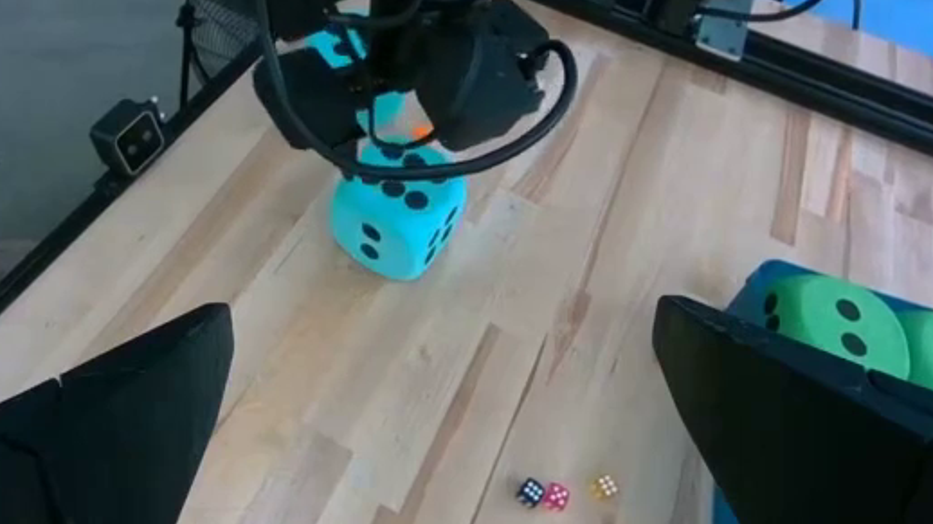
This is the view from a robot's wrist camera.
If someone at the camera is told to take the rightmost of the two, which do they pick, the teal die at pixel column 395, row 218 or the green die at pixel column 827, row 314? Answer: the green die
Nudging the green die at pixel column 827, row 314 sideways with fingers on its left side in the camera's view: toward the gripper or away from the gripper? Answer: away from the gripper
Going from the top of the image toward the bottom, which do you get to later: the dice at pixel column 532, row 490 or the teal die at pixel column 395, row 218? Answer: the dice
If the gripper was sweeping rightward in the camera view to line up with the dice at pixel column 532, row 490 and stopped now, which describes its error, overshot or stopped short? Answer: stopped short
